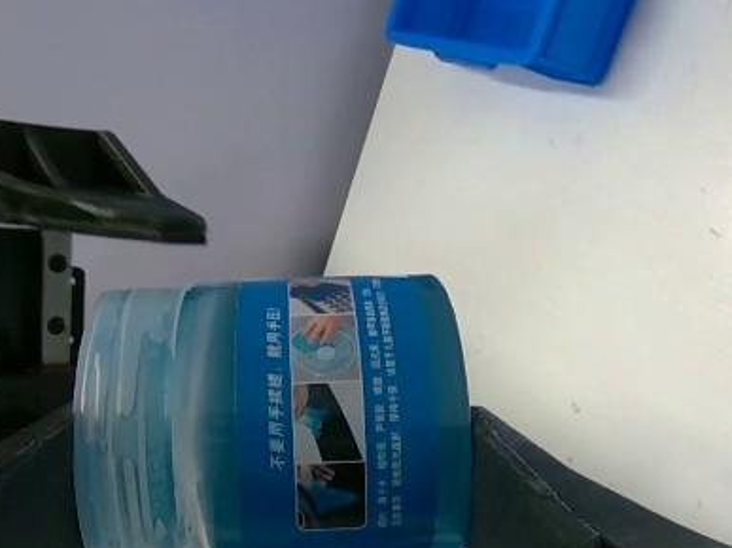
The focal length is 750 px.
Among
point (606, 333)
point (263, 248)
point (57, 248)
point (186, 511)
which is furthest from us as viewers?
point (263, 248)

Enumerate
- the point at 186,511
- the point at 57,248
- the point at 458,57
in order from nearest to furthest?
1. the point at 186,511
2. the point at 57,248
3. the point at 458,57

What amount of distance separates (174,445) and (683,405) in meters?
0.46

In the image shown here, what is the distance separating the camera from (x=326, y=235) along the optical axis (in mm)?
921

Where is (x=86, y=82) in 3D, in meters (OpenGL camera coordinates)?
(-0.273, 0.187, -0.715)

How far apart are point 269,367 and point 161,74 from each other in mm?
689

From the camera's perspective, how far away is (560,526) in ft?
0.29

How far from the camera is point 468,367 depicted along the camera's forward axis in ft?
2.21

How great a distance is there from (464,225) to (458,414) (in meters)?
0.58

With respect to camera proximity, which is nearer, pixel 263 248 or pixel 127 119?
pixel 127 119

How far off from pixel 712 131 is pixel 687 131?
1.8 cm

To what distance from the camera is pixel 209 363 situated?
0.13 meters

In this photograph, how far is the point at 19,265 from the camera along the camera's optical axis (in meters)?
0.23

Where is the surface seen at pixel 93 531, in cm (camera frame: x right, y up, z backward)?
(-4.7, -4.5, -12.3)

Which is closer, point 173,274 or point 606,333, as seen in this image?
point 606,333

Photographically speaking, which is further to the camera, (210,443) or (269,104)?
(269,104)

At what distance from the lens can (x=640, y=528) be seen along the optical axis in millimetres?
85

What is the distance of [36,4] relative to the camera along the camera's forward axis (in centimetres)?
67.1

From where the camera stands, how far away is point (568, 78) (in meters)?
0.59

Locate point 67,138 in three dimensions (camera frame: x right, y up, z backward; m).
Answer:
(-0.087, 0.039, -0.212)

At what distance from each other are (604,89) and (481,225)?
0.506 feet

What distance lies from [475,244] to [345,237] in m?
0.21

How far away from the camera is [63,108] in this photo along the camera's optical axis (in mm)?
712
